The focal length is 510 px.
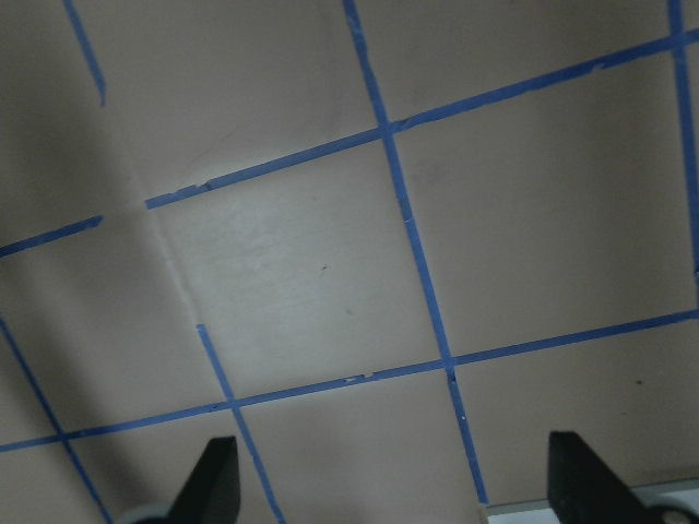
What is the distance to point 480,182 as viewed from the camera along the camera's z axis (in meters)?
0.456

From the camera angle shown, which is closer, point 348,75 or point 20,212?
point 348,75

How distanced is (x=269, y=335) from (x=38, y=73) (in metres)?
0.339

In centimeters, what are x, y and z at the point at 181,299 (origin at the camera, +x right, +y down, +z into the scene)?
(-18.1, 4.0, 54.3)

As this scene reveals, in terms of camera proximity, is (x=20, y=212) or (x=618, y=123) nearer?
(x=618, y=123)

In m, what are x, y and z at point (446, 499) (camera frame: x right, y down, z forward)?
(0.108, 0.273, 0.583)

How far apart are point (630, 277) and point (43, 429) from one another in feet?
2.282

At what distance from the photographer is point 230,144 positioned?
1.566 feet

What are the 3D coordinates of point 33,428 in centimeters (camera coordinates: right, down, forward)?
(-40.2, 21.1, 63.8)

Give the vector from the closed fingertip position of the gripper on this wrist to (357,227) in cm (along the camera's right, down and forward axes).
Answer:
(-0.6, -9.1, 32.7)

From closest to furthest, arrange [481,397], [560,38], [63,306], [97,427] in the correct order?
1. [560,38]
2. [481,397]
3. [63,306]
4. [97,427]

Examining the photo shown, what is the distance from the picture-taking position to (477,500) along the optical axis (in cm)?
57.7

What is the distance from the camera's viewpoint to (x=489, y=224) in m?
0.468

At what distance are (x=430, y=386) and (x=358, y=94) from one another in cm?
30.3

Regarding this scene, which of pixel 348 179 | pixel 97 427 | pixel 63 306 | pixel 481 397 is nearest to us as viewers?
pixel 348 179

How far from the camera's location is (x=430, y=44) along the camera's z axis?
42.3 centimetres

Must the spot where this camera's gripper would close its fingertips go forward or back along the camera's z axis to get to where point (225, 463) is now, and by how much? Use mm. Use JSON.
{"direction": "back", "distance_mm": 29}

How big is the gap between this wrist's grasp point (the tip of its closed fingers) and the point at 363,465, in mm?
459

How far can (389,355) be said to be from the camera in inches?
20.87

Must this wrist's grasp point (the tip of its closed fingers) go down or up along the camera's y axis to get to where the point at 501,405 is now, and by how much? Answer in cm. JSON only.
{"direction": "down", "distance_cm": 9.2}

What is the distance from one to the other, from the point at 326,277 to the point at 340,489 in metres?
0.270

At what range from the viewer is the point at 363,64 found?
0.436 m

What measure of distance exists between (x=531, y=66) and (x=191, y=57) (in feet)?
0.967

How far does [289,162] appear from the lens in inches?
18.70

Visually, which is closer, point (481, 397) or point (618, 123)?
point (618, 123)

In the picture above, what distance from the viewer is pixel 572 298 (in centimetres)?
48.0

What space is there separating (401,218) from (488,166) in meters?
0.091
